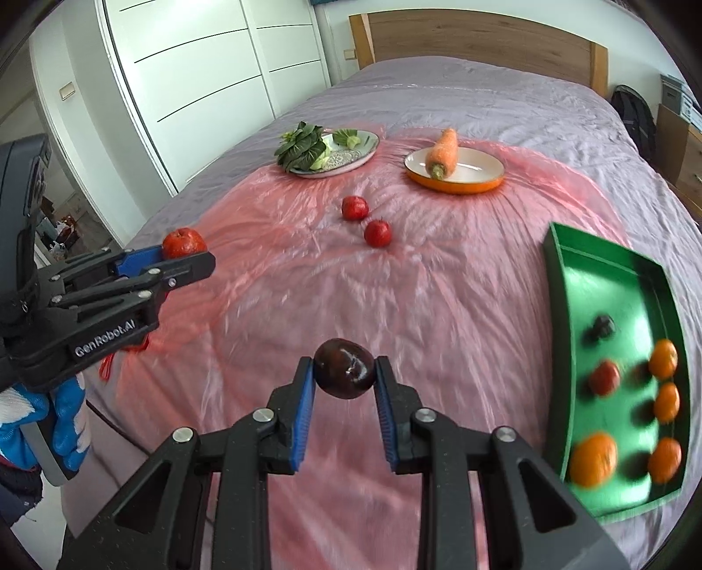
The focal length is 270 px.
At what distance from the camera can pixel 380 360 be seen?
0.358 ft

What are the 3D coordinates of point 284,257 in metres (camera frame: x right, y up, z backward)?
(-0.071, 0.044, -0.322)

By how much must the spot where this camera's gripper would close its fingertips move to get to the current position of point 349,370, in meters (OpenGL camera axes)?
(0.002, 0.007, 0.027)

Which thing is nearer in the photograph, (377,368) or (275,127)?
(377,368)

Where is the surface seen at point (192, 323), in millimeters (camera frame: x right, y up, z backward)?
(-179, -36, -286)

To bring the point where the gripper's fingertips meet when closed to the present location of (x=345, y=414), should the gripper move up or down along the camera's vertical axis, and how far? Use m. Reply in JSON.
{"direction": "down", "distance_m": 0.058}

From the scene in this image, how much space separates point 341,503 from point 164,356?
25.3 cm

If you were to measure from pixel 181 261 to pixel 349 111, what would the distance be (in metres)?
0.76

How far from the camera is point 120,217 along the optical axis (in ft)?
3.63

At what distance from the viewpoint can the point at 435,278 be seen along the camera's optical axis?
257 millimetres

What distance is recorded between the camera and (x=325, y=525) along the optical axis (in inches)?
5.54

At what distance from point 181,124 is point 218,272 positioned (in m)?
0.92

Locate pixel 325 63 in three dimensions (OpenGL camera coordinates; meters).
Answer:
(-0.121, 1.610, -1.377)

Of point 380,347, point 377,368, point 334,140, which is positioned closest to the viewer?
point 377,368

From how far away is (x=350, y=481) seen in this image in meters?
0.16

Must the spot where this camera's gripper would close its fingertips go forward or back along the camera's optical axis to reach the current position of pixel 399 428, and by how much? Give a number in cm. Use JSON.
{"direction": "back", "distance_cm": 5.7}

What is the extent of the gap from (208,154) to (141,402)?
1090 millimetres

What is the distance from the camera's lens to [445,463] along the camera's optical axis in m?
0.06

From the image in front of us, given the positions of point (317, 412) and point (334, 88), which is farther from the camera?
point (334, 88)

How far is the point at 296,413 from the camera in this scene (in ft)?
0.27

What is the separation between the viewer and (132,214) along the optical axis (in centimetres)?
117.6

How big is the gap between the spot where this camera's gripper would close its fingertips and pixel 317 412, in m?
0.10

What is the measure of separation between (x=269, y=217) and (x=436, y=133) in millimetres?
380

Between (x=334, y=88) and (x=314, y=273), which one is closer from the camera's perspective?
(x=314, y=273)

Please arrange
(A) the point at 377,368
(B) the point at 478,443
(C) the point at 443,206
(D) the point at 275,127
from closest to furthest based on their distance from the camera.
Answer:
(B) the point at 478,443
(A) the point at 377,368
(C) the point at 443,206
(D) the point at 275,127

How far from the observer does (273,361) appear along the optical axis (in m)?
0.24

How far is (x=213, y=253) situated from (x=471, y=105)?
838 mm
